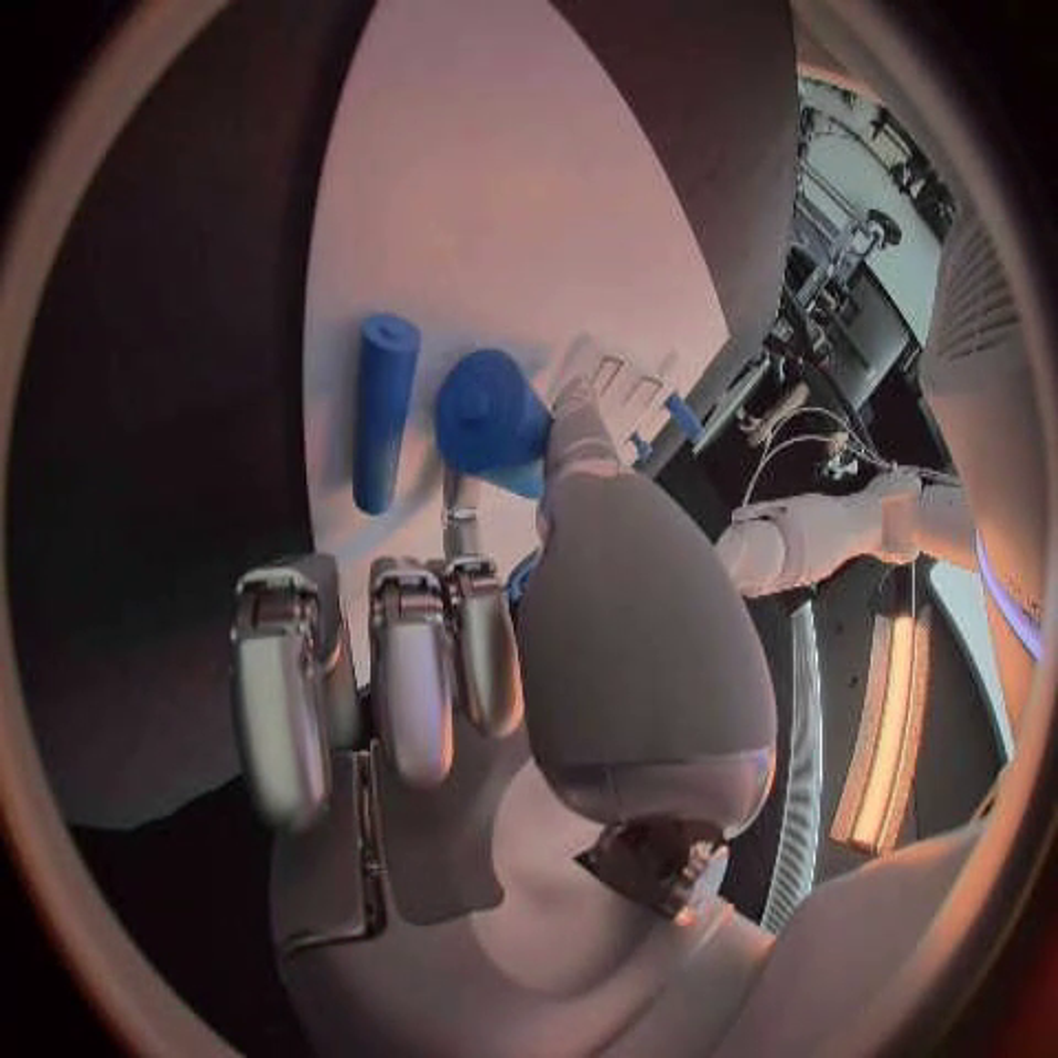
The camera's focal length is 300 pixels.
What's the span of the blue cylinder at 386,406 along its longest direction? 49 millimetres
